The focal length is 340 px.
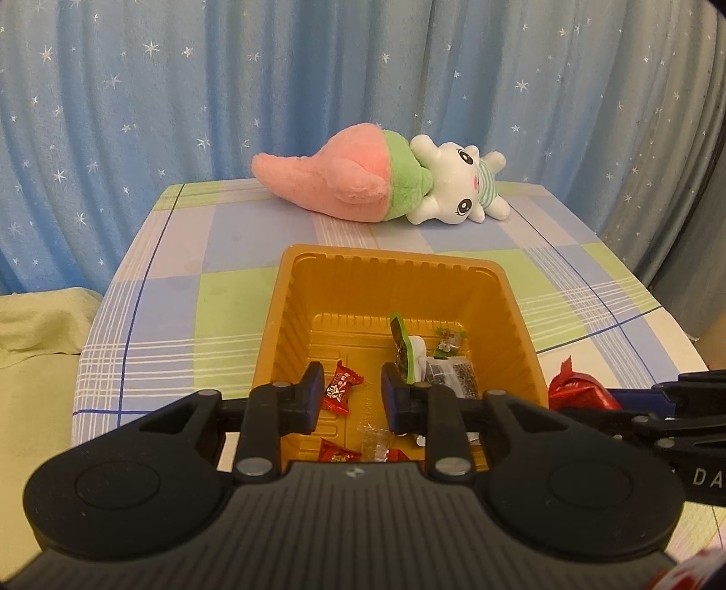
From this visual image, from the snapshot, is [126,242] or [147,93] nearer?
[147,93]

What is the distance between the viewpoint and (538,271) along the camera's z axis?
425 millimetres

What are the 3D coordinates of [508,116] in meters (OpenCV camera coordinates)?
(0.332, -0.368, 0.605)

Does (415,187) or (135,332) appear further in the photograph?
(415,187)

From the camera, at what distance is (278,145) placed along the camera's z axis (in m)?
0.600

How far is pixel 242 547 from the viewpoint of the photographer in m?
0.039

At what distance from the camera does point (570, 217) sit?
56.4cm

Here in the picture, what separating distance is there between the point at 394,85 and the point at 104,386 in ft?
1.921

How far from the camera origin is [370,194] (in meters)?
0.382

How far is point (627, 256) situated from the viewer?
1023 mm

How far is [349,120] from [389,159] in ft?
0.920

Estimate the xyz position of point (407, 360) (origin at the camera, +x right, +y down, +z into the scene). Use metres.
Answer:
(0.043, 0.059, 0.268)

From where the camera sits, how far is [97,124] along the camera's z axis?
448mm

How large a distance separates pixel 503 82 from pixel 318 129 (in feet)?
1.312

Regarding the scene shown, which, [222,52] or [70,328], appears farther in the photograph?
[70,328]

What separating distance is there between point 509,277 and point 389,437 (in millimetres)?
274

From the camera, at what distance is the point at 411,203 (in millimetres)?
423
